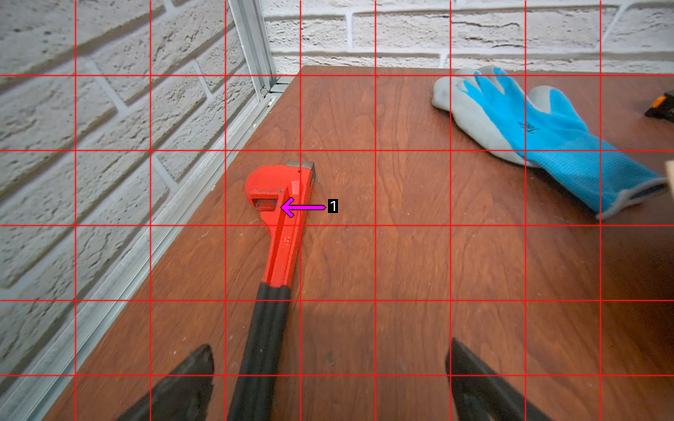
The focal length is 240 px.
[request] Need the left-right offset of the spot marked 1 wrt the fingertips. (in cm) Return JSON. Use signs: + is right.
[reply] {"right_cm": -3.8}
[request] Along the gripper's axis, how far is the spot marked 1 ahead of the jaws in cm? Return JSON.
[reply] {"answer_cm": 11.9}
